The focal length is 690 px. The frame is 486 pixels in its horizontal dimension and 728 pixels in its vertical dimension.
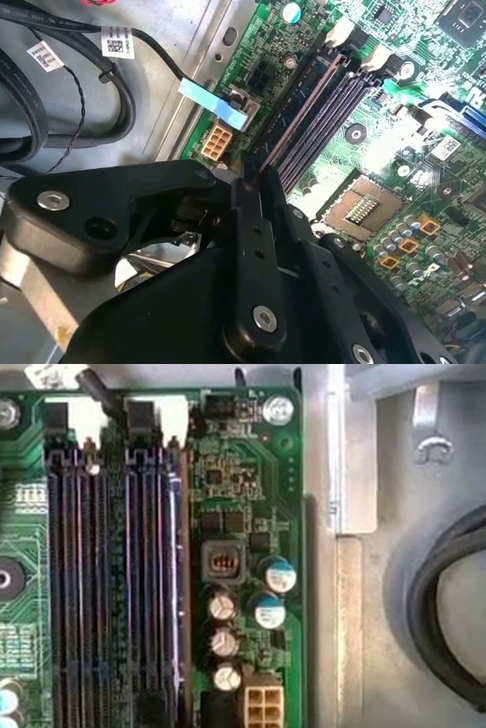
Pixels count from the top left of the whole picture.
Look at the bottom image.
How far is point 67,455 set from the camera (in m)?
0.163

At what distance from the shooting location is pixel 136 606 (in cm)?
16.7

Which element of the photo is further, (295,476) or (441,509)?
(441,509)

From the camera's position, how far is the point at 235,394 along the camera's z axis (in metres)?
0.181

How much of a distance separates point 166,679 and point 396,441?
9.5 centimetres

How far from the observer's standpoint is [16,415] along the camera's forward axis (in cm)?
17.1

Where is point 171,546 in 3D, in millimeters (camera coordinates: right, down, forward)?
(-18, 0, 167)

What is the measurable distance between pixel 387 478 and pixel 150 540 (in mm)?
76

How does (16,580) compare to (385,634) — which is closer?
(16,580)

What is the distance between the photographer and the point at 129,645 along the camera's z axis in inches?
6.57

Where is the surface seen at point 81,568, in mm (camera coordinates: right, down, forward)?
(-41, 6, 172)

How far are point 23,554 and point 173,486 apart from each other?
4.5 centimetres

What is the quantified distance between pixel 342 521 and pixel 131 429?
0.212 feet

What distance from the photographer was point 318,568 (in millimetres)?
198

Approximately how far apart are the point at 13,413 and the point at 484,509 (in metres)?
0.132

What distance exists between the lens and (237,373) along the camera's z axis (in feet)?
0.621

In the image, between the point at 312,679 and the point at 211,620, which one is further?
the point at 312,679

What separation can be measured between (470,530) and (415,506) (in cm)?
1.6

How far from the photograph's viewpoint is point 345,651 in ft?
0.673

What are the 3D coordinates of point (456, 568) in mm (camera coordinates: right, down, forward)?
(61, 6, 212)

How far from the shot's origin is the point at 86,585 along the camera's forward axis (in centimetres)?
17.3
